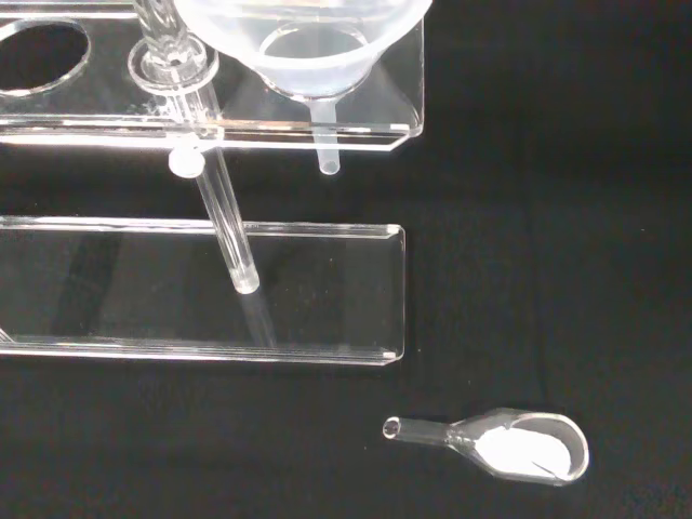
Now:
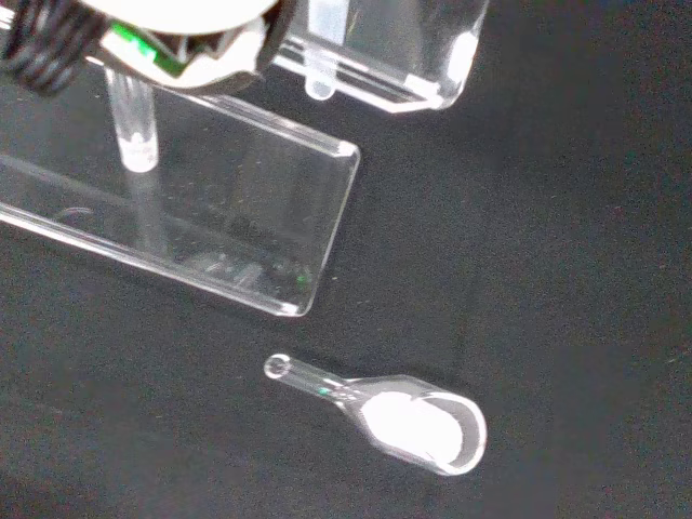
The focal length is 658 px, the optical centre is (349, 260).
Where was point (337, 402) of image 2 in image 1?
[450, 445]
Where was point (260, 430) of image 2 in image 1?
[392, 486]
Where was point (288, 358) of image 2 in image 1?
[398, 419]
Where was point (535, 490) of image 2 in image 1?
[651, 484]
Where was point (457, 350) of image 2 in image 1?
[541, 381]
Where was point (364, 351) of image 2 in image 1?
[461, 402]
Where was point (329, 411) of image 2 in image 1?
[445, 458]
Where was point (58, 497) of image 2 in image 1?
out of view
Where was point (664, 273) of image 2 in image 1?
out of view
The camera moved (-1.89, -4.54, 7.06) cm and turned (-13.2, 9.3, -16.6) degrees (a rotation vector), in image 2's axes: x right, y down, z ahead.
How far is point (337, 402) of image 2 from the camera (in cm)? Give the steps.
In image 1: (450, 445)
Lens distortion: small
Without the rotation = (450, 445) rotated by (13.2, -9.3, 16.6) degrees = (309, 295)
Parallax in y = 295 - 402 = -107 px
Pixels from centre = 295 - 260 = 35 px
Depth = (focal length * move down - pixels from centre * move ahead) / parallax = (658 * (-4.54) - 35 * 7.06) / (-107) = (-2987.32 - 247.1) / (-107) = -3234.42 / (-107) = 30.2 cm
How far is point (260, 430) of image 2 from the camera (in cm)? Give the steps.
In image 1: (392, 486)
Lens distortion: small
Without the rotation = (392, 486) rotated by (13.2, -9.3, 16.6) degrees = (244, 317)
Parallax in y = 317 - 430 = -113 px
Pixels from centre = 317 - 260 = 57 px
Depth = (focal length * move down - pixels from centre * move ahead) / parallax = (658 * (-4.54) - 57 * 7.06) / (-113) = (-2987.32 - 402.42) / (-113) = -3389.74 / (-113) = 30.0 cm
